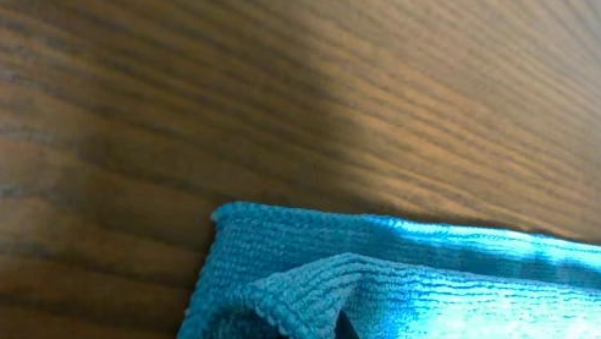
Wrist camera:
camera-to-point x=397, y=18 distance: 141 millimetres.
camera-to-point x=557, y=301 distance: 152 millimetres.
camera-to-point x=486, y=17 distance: 171 millimetres.
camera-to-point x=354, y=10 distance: 131 millimetres.
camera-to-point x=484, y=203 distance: 159 millimetres.
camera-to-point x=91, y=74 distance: 89 millimetres.
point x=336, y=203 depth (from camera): 120 millimetres.
